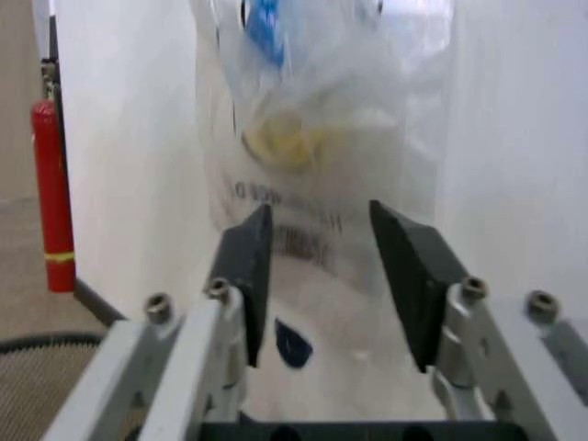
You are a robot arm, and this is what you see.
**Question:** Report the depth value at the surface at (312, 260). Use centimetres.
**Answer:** ~38.7 centimetres.

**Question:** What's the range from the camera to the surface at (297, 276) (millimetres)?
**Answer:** ~405 millimetres.

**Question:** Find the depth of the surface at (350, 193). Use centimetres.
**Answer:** ~33.6 centimetres.

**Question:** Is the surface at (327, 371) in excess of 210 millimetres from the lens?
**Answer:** Yes.

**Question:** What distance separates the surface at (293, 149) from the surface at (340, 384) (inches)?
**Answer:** ~9.3 inches.

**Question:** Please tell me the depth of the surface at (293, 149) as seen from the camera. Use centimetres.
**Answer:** ~37.4 centimetres.

